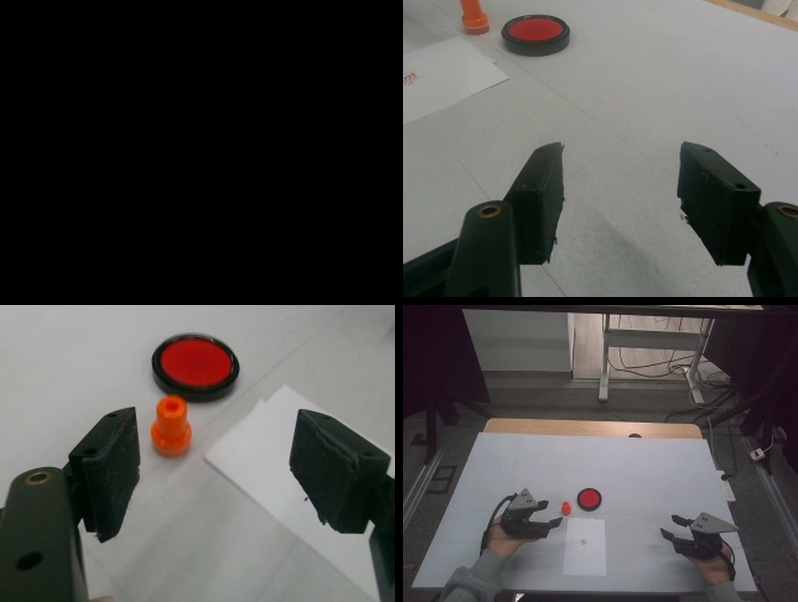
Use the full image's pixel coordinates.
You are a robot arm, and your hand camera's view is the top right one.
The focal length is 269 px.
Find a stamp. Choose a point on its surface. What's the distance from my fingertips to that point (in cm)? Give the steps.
Where the fingertips would meet: pixel (618, 163), depth: about 11.2 cm
Stamp: pixel (472, 15), depth: about 27.6 cm
Forward = object depth - fingertip depth = 27.6 - 11.2 = 16.4 cm
Right of the fingertips: about -13.8 cm
Down from the fingertips: about -14.4 cm
Straight-line distance = sqrt(forward^2 + right^2 + down^2) = sqrt(16.4^2 + (-13.8)^2 + (-14.4)^2) = 25.8 cm
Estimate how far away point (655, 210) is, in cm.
15.1
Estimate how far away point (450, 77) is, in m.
0.230
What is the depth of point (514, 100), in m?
0.213
